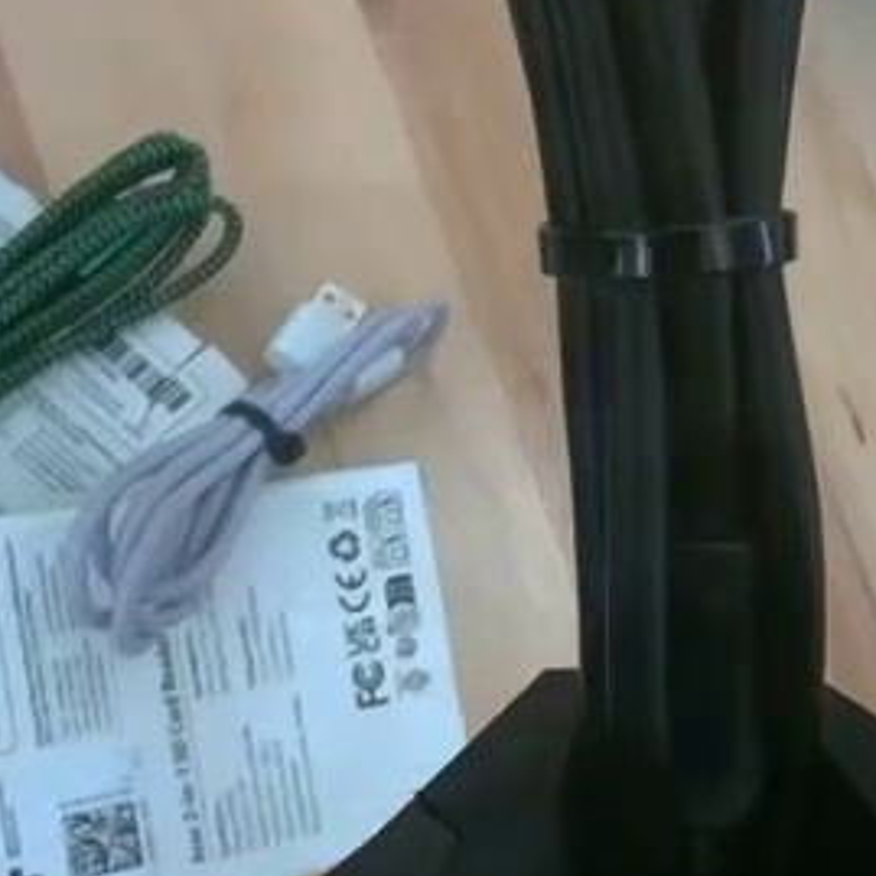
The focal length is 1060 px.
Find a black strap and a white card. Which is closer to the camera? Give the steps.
Black strap: at (734, 245), depth ≈ 7.3 cm
White card: at (96, 783), depth ≈ 20.2 cm
Depths: 7.3 < 20.2
Closer to the camera: black strap
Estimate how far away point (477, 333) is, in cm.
26.9
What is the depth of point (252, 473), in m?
0.214
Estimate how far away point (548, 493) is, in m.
0.266
